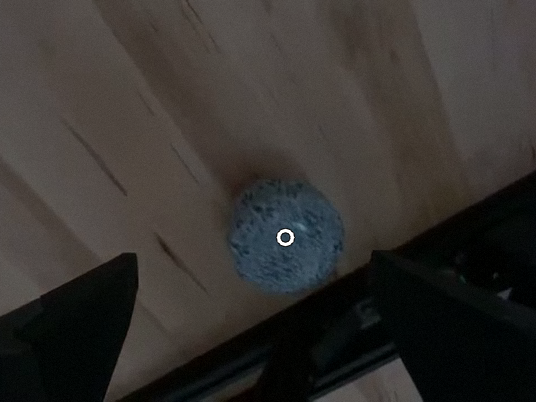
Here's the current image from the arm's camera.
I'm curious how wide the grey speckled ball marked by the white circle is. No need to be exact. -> 6 cm
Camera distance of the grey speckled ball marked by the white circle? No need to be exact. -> 19 cm
